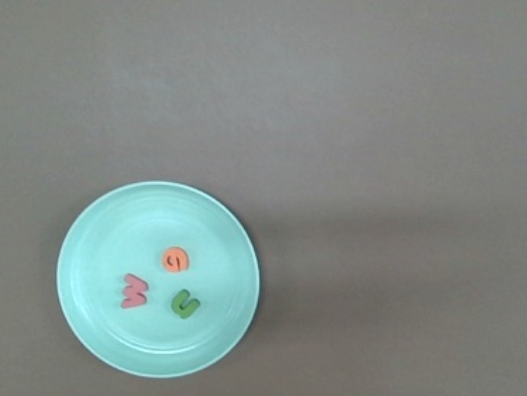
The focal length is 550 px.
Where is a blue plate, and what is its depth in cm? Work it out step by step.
Location: (155, 261)
Edges: (58, 279), (258, 279)
Size in the image = 258 - 58 = 200 px
True size ≈ 19.8 cm
Distance from the camera = focal length · true size / size in the image = 550 · 19.8 / 200 = 54.5 cm
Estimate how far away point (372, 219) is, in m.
0.554
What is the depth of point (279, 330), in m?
0.569
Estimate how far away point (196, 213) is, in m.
0.546
